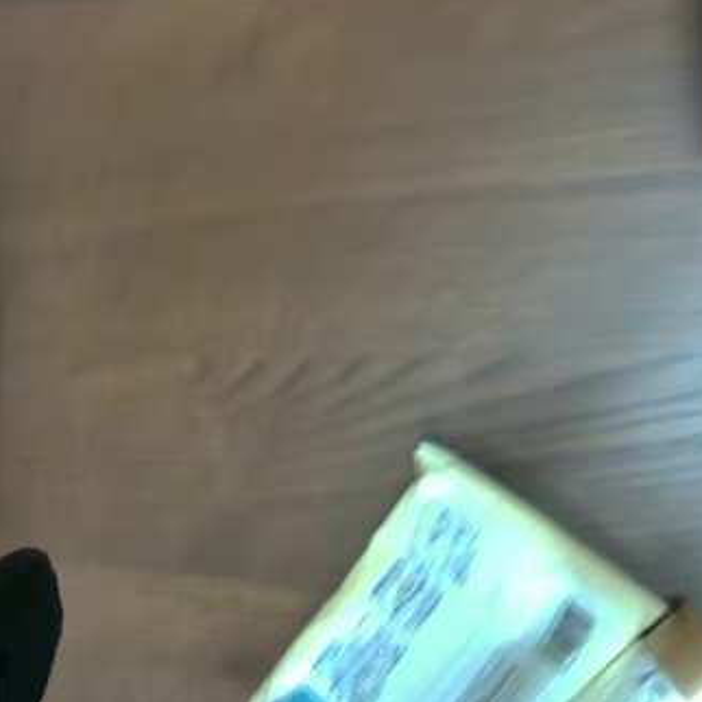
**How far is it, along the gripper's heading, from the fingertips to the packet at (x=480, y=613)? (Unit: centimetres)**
16.4 centimetres

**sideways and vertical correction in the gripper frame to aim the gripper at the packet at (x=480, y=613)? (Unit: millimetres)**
right 30 millimetres, down 182 millimetres

